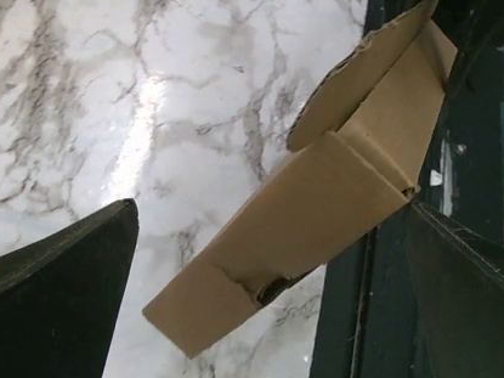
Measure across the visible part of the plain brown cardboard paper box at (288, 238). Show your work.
Physical span ≈ 20.8 cm
Endpoints: (200, 352), (445, 38)
Span in pixels = √((445 − 200)² + (352 − 38)²) = 398 px
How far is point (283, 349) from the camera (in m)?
0.346
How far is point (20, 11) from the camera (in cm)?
38.9
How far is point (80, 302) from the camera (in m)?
0.110
